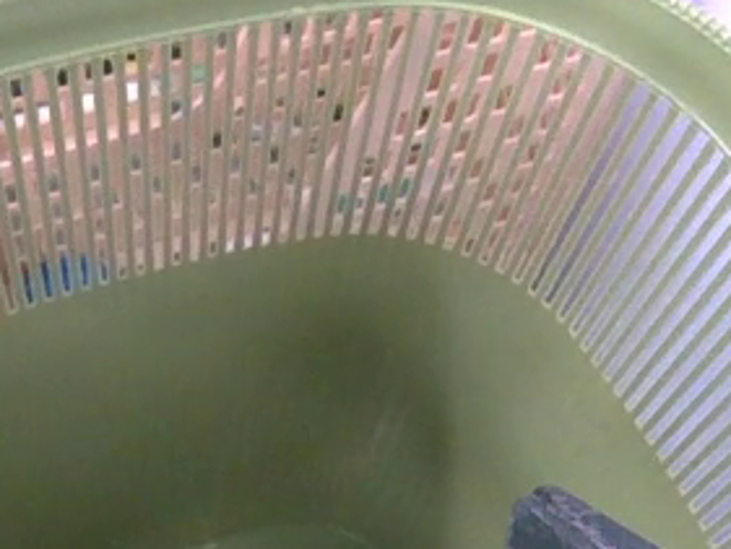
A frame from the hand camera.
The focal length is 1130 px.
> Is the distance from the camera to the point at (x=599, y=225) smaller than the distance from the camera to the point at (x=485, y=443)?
Yes
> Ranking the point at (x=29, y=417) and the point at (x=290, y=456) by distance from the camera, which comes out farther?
point at (x=290, y=456)
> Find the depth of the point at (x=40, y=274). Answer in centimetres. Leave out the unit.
28.4
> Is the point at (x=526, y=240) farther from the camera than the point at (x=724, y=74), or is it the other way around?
point at (x=526, y=240)
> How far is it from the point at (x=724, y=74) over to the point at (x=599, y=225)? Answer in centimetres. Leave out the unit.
5.5
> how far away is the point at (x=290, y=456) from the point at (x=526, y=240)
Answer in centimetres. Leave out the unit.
14.6
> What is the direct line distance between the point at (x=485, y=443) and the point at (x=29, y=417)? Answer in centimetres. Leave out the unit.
15.1
